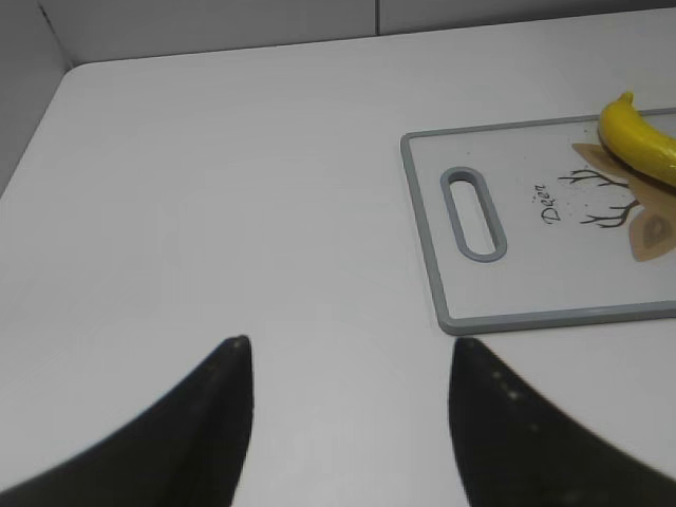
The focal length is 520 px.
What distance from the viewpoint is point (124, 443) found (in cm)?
7.6

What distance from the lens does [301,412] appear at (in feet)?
1.125

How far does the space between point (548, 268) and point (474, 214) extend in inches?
3.02

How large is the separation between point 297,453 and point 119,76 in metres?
0.503

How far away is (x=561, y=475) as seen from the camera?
0.067 m

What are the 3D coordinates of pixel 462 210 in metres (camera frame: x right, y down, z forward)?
(0.105, -0.023, 0.448)

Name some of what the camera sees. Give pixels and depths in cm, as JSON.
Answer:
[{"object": "board", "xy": [528, 275], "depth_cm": 39.4}]

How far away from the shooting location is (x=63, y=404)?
0.358 metres

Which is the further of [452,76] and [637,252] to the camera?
[452,76]

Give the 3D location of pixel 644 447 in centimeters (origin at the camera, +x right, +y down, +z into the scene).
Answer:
(18.4, 12.7, 31.7)

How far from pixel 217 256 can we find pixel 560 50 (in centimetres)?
45.5

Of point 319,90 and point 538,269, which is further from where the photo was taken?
point 319,90

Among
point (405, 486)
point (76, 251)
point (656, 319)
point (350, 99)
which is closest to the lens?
point (405, 486)

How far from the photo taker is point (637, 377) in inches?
13.59

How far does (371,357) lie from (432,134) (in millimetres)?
244

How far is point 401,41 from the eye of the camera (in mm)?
636

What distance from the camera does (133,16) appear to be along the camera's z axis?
614 mm

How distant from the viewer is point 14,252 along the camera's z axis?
0.451 metres
